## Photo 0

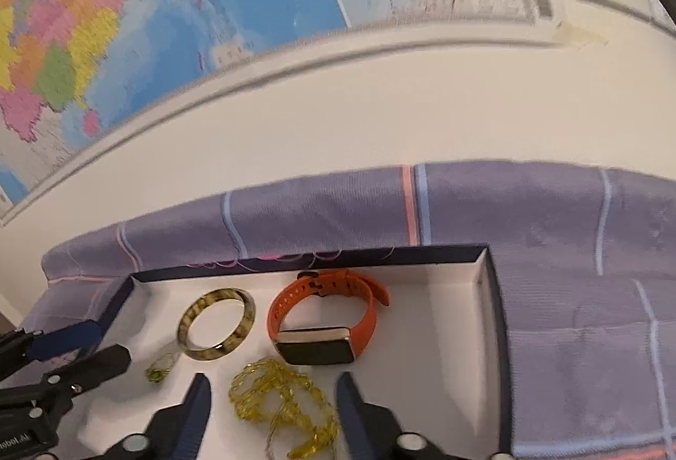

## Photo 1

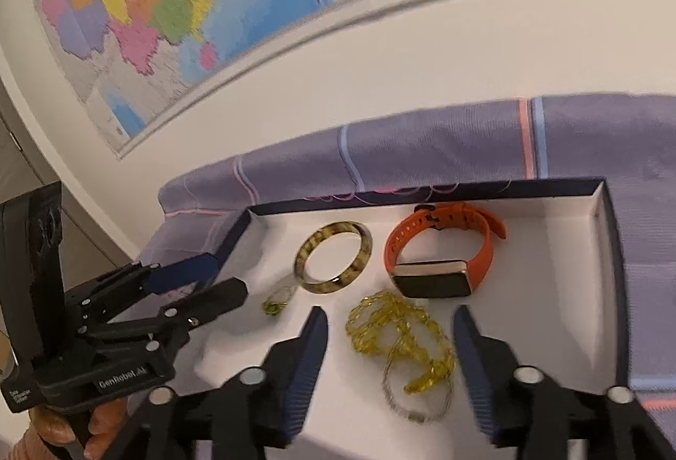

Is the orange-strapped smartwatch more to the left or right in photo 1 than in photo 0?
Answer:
right
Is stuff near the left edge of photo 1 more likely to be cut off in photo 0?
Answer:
yes
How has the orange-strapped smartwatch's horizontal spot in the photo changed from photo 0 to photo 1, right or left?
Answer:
right
